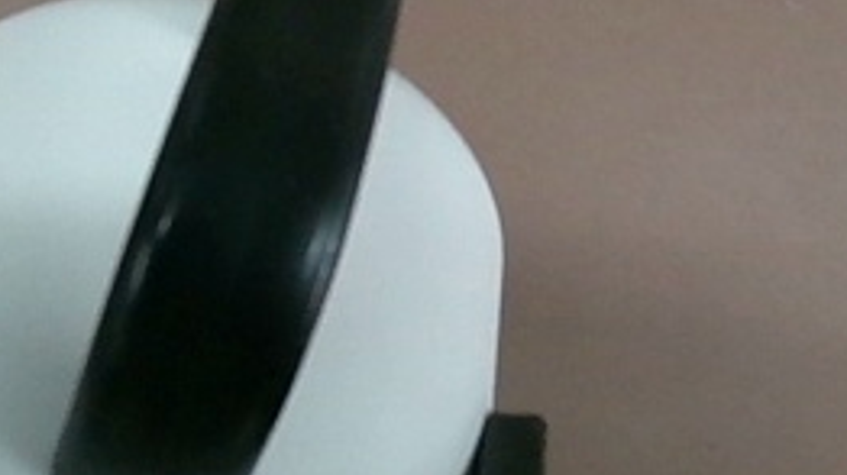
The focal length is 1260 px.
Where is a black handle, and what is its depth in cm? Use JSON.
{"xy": [221, 279], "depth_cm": 9.5}
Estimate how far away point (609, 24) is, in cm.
52.3
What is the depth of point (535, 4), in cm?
51.3
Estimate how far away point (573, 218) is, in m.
0.511
